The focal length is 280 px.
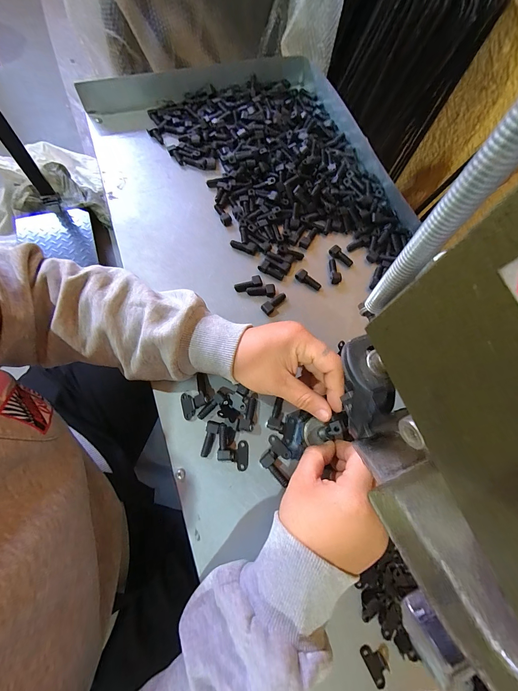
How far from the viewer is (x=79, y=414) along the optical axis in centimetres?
43.1

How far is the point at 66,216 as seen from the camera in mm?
1261

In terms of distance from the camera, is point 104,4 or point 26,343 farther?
point 104,4

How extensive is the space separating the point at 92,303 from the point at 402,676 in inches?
16.70

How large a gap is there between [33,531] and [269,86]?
69.3 centimetres

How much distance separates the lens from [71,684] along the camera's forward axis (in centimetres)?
20.8

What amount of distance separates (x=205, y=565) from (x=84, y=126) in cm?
219.1

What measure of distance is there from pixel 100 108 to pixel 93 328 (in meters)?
0.43

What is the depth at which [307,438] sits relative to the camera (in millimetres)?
288

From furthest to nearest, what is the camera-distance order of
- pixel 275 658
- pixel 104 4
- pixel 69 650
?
1. pixel 104 4
2. pixel 69 650
3. pixel 275 658

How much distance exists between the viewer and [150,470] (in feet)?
1.83

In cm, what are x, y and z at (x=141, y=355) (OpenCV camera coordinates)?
(-10.9, 0.9, 26.3)

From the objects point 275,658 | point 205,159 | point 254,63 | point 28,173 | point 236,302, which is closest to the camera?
point 275,658

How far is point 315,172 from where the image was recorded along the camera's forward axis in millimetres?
421

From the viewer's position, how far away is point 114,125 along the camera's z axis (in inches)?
18.87

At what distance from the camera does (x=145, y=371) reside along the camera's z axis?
0.928ft

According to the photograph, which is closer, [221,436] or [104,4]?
[221,436]

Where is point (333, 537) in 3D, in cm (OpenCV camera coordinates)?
(5.3, 13.5, 19.9)

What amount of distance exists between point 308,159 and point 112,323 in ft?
1.21

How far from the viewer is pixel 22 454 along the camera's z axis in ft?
0.74

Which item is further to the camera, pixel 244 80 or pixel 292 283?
pixel 244 80

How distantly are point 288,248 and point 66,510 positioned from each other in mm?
364

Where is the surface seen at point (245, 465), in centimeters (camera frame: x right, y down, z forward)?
(-1.4, 12.3, 29.1)
